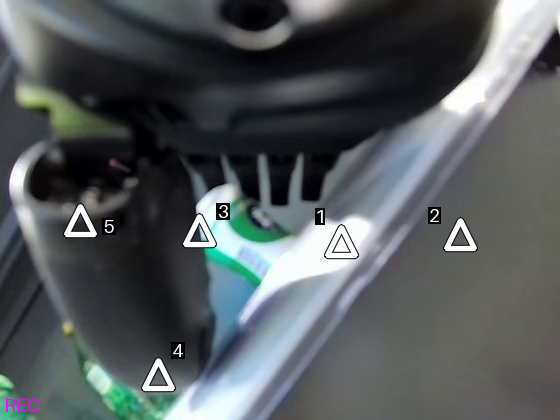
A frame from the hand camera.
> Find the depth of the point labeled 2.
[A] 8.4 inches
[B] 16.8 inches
A
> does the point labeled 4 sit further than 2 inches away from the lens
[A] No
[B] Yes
B
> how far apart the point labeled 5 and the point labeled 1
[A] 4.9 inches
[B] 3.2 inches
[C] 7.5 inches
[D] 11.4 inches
B
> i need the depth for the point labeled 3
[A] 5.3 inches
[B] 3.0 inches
B
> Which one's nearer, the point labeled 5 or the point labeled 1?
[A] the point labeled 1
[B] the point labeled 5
B
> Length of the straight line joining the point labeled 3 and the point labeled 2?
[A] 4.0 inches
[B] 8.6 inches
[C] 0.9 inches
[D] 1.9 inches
B
